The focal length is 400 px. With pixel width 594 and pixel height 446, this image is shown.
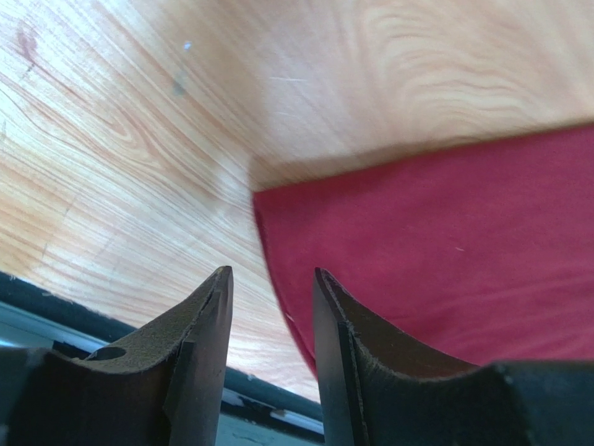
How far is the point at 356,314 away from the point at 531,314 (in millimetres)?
212

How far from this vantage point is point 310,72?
0.140 meters

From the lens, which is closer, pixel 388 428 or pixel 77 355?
pixel 388 428

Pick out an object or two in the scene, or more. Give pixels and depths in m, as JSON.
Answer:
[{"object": "table", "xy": [104, 140], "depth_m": 0.136}]

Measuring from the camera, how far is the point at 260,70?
0.445 ft

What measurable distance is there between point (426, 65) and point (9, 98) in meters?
0.142

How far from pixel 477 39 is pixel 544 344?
234mm

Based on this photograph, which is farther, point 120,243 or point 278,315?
point 278,315

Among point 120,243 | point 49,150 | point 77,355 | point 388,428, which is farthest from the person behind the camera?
point 77,355

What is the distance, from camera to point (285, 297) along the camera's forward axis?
203 millimetres

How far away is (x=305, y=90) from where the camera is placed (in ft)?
0.470

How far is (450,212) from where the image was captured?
0.193 metres

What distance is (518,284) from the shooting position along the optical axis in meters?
0.238

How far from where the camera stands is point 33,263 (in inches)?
6.23

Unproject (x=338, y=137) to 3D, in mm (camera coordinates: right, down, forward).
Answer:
(16, -33, 158)

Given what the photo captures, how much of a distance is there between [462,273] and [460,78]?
0.110 m

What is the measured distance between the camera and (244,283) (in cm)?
19.3

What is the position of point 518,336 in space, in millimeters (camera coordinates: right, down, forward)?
(147, 75, 274)
